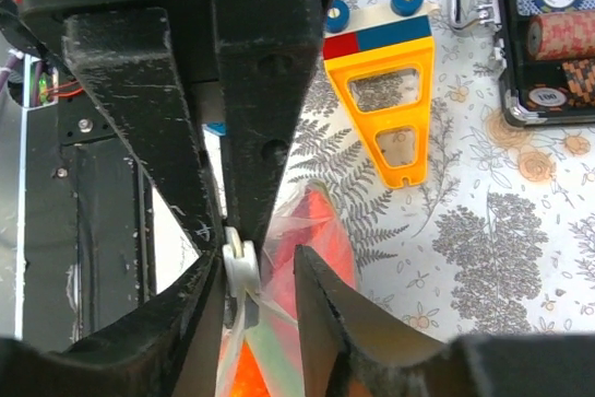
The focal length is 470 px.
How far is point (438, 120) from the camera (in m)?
0.429
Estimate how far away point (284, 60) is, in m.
0.100
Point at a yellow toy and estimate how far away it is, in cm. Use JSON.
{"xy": [378, 38], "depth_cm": 41.5}
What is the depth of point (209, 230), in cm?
14.4
